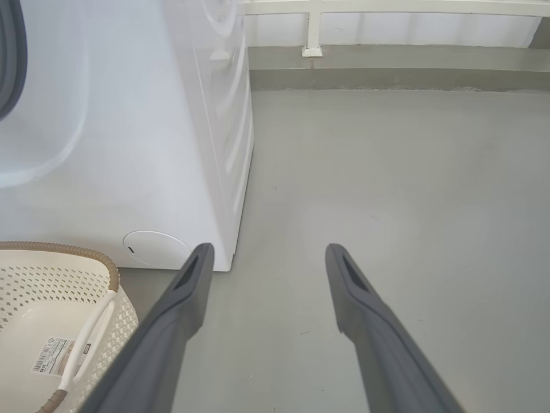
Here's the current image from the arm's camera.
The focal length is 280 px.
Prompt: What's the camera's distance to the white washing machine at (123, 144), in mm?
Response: approx. 271 millimetres

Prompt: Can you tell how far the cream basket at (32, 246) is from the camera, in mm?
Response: approx. 358 millimetres

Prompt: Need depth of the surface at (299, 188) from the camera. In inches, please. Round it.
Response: approx. 24 inches

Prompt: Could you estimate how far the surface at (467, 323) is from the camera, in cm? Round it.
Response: approx. 41 centimetres

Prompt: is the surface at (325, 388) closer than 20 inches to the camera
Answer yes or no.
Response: yes

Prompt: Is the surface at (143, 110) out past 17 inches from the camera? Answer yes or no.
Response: no

